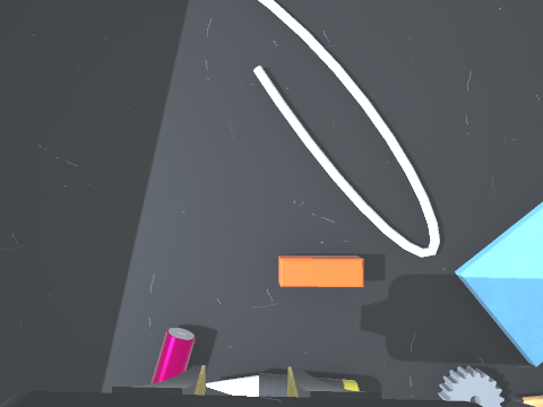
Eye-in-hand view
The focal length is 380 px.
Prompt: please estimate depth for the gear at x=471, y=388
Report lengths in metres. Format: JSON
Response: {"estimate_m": 0.238}

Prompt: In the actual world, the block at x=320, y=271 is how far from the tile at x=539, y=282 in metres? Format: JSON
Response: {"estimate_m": 0.136}

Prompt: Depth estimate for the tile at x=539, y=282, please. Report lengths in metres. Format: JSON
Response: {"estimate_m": 0.244}

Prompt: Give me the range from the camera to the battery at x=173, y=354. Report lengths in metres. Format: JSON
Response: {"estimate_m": 0.221}

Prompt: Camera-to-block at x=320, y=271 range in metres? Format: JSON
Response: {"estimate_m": 0.226}

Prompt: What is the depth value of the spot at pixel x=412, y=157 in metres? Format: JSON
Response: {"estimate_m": 0.249}

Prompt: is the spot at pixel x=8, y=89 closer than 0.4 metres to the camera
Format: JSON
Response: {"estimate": true}

